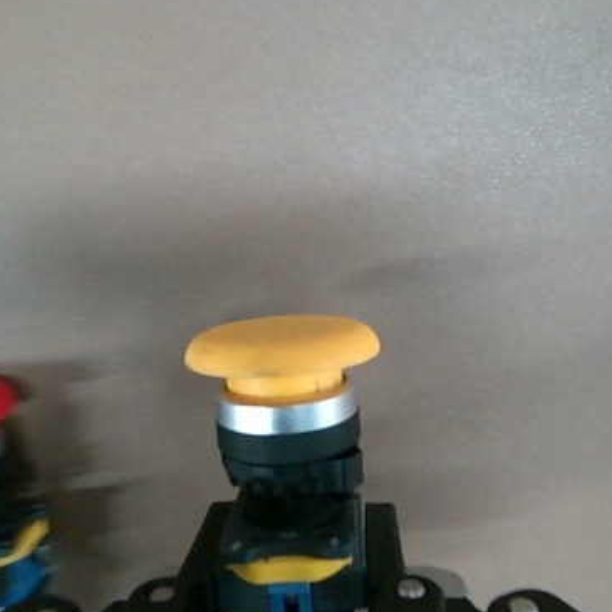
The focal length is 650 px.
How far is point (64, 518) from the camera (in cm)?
19.1
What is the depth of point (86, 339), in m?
0.182
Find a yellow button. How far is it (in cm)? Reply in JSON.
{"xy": [279, 357], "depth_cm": 12.5}
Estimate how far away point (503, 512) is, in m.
0.193
